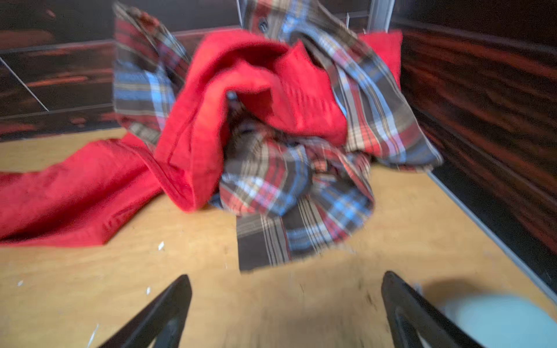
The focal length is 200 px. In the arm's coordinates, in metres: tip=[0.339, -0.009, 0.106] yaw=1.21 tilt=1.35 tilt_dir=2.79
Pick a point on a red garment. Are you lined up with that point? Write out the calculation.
Red garment: at (68, 204)
Where the gripper would land if it went straight down: (286, 339)
Gap right in the picture: about -0.240 m
Gap up in the picture: about 0.108 m
Picture right, in the arm's axes = (cos(yaw), sin(yaw)) = (cos(1.21), sin(1.21)) = (0.353, 0.936)
Picture up, in the arm's axes = (-sin(yaw), cos(yaw)) = (-0.936, 0.353)
Move = gap right * picture right + gap up * picture up = -0.240 * (0.353, 0.936) + 0.108 * (-0.936, 0.353) = (-0.186, -0.187) m
New position = tip + move = (0.339, -0.009) + (-0.186, -0.187) = (0.153, -0.196) m
Length of the move = sqrt((-0.186)^2 + (-0.187)^2) = 0.264 m
Lined up (within 0.02 m)? 0.264 >= 0.02, so no
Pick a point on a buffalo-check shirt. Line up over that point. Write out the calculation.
Buffalo-check shirt: at (294, 189)
Where the gripper would land if it went straight down: (286, 339)
Gap right in the picture: about 0.015 m
Gap up in the picture: about 0.108 m
Picture right, in the arm's axes = (cos(yaw), sin(yaw)) = (cos(1.21), sin(1.21)) = (0.353, 0.936)
Picture up, in the arm's axes = (-sin(yaw), cos(yaw)) = (-0.936, 0.353)
Move = gap right * picture right + gap up * picture up = 0.015 * (0.353, 0.936) + 0.108 * (-0.936, 0.353) = (-0.096, 0.052) m
New position = tip + move = (0.339, -0.009) + (-0.096, 0.052) = (0.243, 0.043) m
Length of the move = sqrt((-0.096)^2 + 0.052^2) = 0.109 m
Lined up before moving (within 0.02 m)? 0.109 >= 0.02, so no
